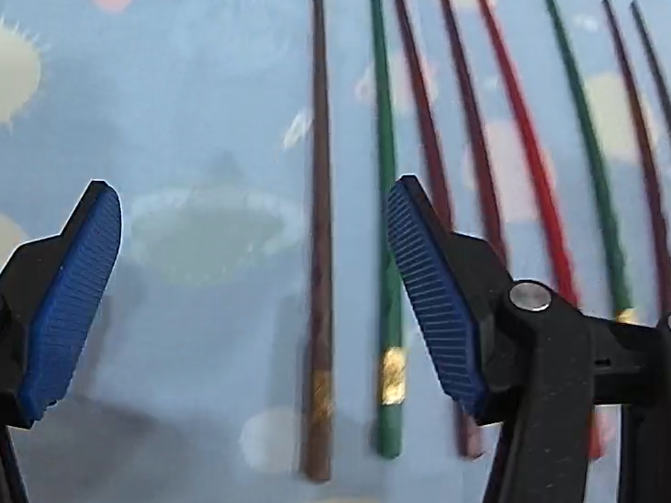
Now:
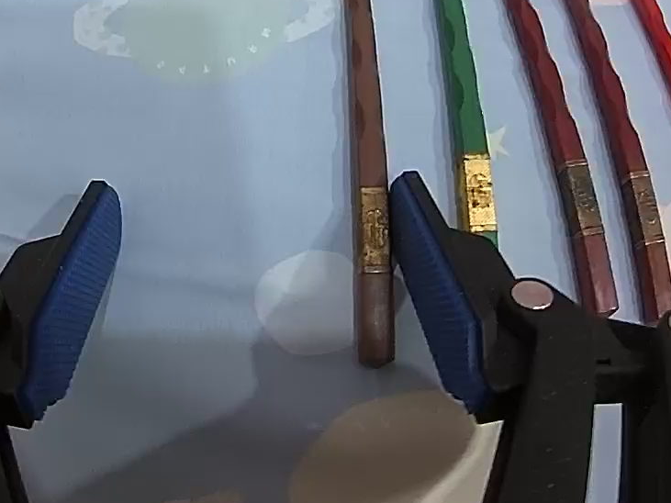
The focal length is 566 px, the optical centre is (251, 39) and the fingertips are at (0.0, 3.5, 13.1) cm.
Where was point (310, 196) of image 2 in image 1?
[277, 374]
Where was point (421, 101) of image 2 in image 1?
[361, 304]
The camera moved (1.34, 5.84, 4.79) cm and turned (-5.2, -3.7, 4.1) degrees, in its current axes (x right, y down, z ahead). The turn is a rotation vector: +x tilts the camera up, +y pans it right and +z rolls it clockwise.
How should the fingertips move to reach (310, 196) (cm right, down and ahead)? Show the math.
Match in image 1: (277, 374)
Lens distortion: too large to triangulate
Depth ≈ 12.4 cm
Right of the camera = (x - centre x) × depth / focal length = (310 - 251) × 12.4 / 566 = 1.3 cm
Down from the camera = (y - centre y) × depth / focal length = (196 - 39) × 12.4 / 566 = 3.4 cm
From the fingertips = (right, down, depth) - fingertips = (1.3, 3.4, 12.4) - (0.0, 3.5, 13.1) = (1.3, -0.1, -0.7) cm
Between the fingers? yes
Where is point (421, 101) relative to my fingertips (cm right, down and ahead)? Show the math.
Match in image 1: (361, 304)
Lens distortion: too large to triangulate
Depth ≈ 13.8 cm
Right of the camera ≈ 4.3 cm
Down from the camera ≈ 1.6 cm
From the fingertips = (right, down, depth) - fingertips = (4.3, 1.6, 13.8) - (0.0, 3.5, 13.1) = (4.3, -1.9, 0.7) cm
Between the fingers? maybe
